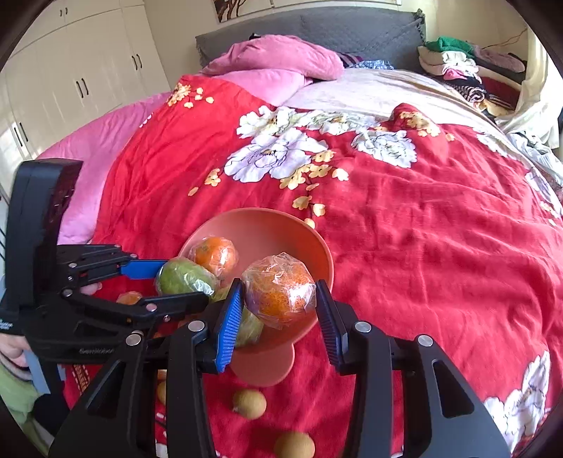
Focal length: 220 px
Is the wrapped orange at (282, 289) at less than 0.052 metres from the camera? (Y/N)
N

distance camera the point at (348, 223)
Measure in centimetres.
19.9 centimetres

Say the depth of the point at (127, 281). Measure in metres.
0.208 metres

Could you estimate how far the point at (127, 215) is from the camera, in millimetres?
304 millimetres

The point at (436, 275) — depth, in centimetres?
14.4 centimetres

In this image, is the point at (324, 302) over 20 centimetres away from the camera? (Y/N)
N

